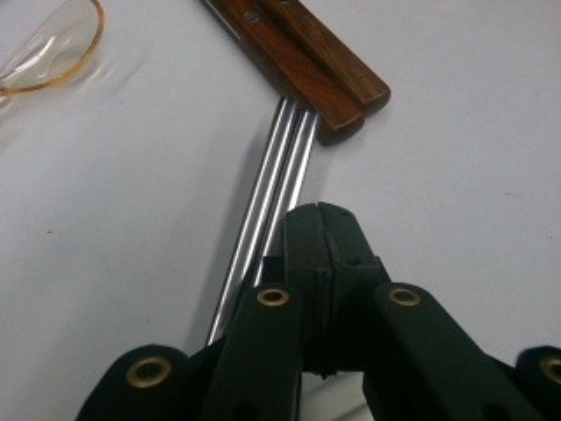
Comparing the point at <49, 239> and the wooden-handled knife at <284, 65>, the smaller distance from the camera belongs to the point at <49, 239>.
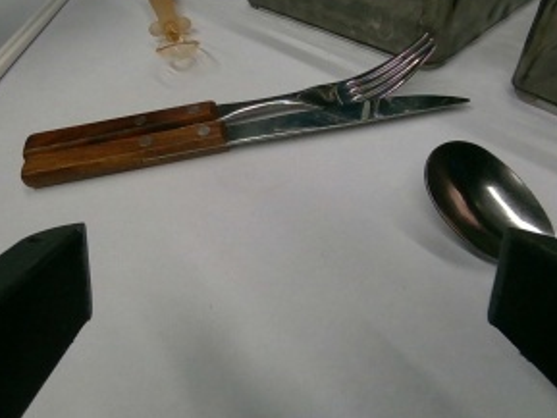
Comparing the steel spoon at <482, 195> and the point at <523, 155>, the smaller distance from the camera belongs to the steel spoon at <482, 195>.
